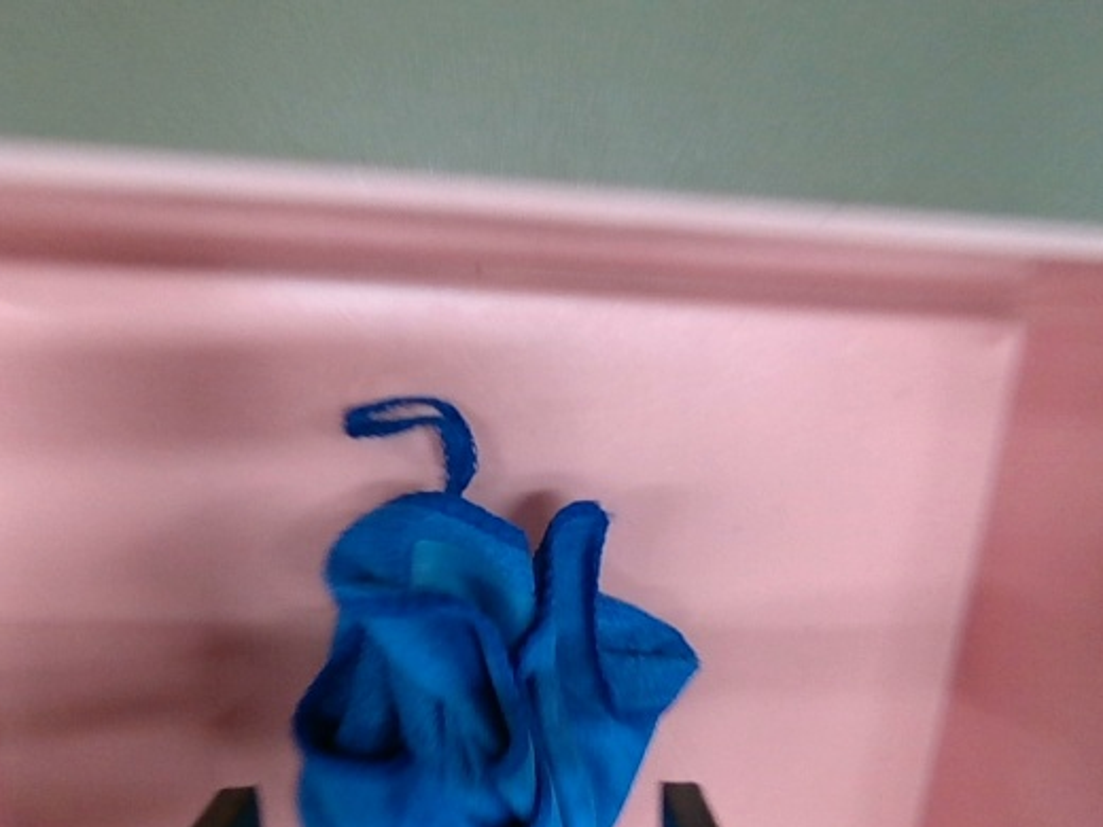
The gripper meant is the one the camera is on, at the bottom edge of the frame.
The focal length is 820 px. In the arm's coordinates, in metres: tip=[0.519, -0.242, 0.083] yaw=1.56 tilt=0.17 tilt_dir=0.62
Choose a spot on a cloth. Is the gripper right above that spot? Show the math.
Cloth: pixel (478, 719)
Going straight down, the gripper lands at: (452, 713)
Gap right in the image ≈ 0.006 m
Gap up in the image ≈ -0.002 m
Image right, in the arm's axes = (cos(yaw), sin(yaw)) = (cos(1.56), sin(1.56)) = (0.011, 1.000)
Image up, in the arm's axes = (-sin(yaw), cos(yaw)) = (-1.000, 0.011)
Move = gap right * image right + gap up * image up = 0.006 * (0.011, 1.000) + (-0.002) * (-1.000, 0.011) = (0.002, 0.006) m
Target = tip + move = (0.519, -0.242) + (0.002, 0.006) = (0.521, -0.236) m
Length of the move = sqrt(0.002^2 + 0.006^2) = 0.006 m
Lined up (within 0.02 m)? 0.006 < 0.02, so yes
